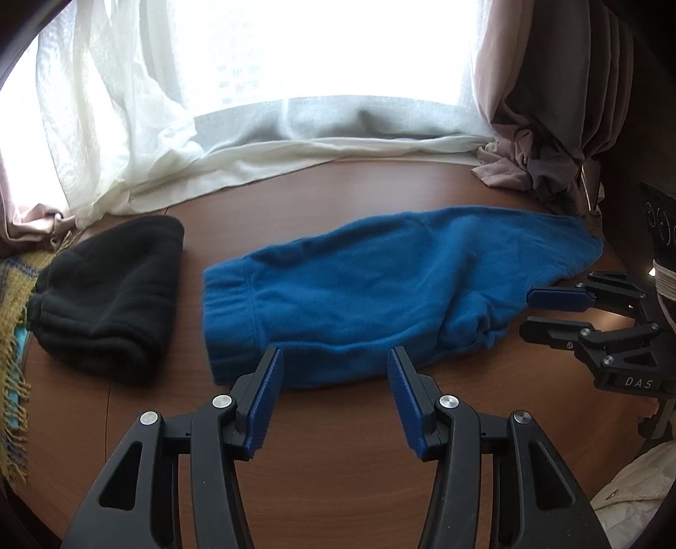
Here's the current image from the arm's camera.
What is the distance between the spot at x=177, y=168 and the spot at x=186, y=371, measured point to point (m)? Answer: About 0.390 m.
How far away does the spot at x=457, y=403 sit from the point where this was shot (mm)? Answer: About 72 mm.
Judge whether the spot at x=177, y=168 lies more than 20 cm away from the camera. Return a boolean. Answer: True
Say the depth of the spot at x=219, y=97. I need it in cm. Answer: About 36.3 cm.
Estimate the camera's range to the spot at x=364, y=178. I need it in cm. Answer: About 40.4 cm.
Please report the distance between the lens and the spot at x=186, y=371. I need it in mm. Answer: About 206 mm.
